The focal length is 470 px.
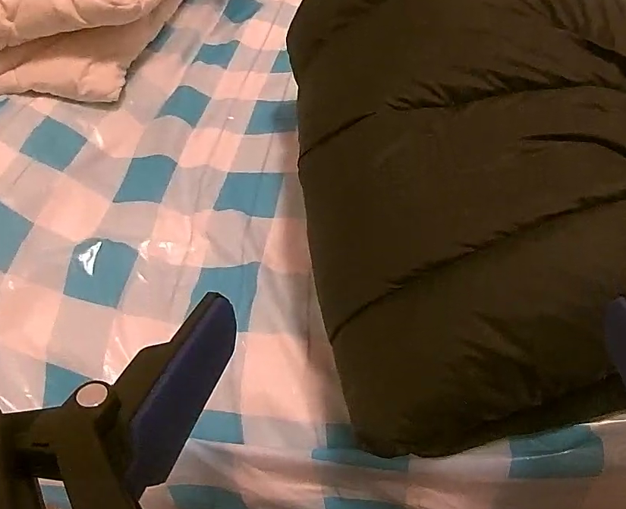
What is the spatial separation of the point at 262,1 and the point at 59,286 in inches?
19.81

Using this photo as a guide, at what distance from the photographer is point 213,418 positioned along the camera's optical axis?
309mm

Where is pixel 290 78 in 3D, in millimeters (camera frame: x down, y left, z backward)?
(-212, 33, -548)

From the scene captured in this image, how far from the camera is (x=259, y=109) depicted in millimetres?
509

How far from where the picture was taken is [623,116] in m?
0.211

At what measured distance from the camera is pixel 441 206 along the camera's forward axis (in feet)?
0.662

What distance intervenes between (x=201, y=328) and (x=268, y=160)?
36.6 cm

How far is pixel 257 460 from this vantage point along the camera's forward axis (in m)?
0.298

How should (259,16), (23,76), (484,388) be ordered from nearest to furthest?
(484,388)
(23,76)
(259,16)

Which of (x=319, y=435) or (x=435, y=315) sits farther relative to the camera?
(x=319, y=435)

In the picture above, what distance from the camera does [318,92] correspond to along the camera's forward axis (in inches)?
12.10

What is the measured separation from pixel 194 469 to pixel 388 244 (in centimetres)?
22.9

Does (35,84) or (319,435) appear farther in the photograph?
(35,84)

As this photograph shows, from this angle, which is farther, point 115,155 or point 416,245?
point 115,155

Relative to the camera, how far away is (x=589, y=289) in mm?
165

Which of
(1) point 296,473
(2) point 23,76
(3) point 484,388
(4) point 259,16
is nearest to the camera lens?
(3) point 484,388

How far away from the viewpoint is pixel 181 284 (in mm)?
369

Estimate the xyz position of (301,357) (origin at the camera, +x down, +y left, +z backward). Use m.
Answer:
(0.071, 0.010, -0.319)

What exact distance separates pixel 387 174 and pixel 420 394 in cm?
10.8

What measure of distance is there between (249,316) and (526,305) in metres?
0.217

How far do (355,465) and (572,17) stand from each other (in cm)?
31.9

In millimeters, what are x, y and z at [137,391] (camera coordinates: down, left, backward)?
(27, 34, -84)

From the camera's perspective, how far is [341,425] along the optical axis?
28.8 centimetres
